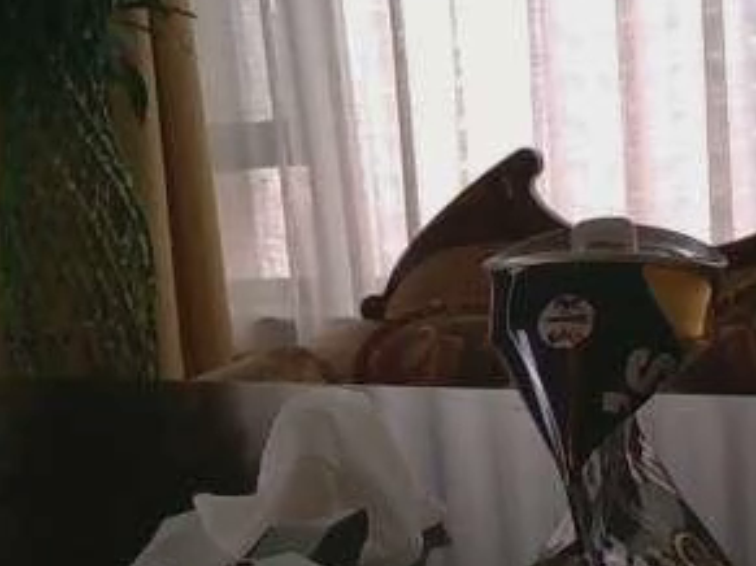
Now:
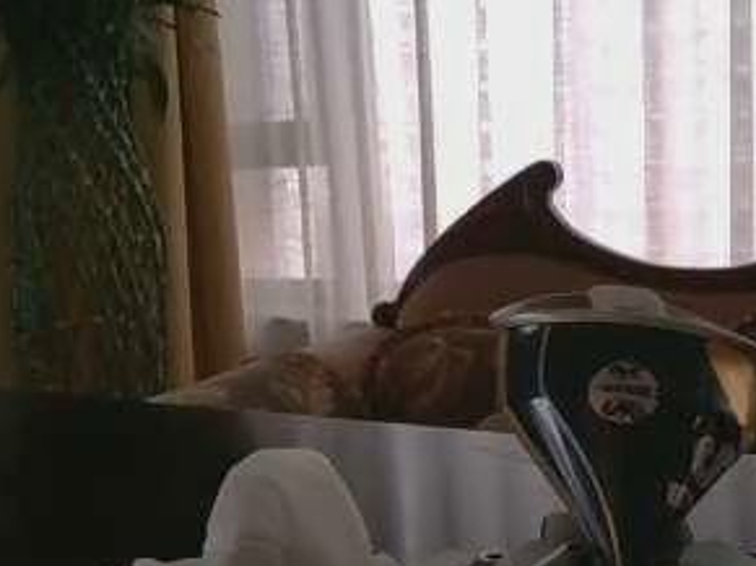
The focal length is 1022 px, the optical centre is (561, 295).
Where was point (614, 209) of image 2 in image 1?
[595, 197]
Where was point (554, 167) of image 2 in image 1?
[535, 155]
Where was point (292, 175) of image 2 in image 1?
[272, 175]
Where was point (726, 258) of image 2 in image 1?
[707, 239]
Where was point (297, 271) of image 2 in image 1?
[282, 270]
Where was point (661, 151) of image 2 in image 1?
[638, 137]
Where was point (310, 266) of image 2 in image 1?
[294, 264]
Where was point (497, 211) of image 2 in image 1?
[481, 199]
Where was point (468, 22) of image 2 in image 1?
[443, 16]
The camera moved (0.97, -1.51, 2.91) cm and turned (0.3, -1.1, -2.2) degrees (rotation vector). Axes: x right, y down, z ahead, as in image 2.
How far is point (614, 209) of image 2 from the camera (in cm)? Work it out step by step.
In image 1: (595, 197)
Lens distortion: small
Without the rotation = (595, 197) rotated by (-0.3, 1.1, 2.2) degrees = (618, 204)
Shift in y = 204 - 209 = -5 px, too small to triangulate
Depth: about 231.0 cm
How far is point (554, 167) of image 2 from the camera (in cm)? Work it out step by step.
In image 1: (535, 155)
Lens distortion: small
Without the rotation = (535, 155) rotated by (-0.3, 1.1, 2.2) degrees = (560, 160)
Shift in y = 160 - 167 = -7 px, too small to triangulate
Depth: about 174.7 cm
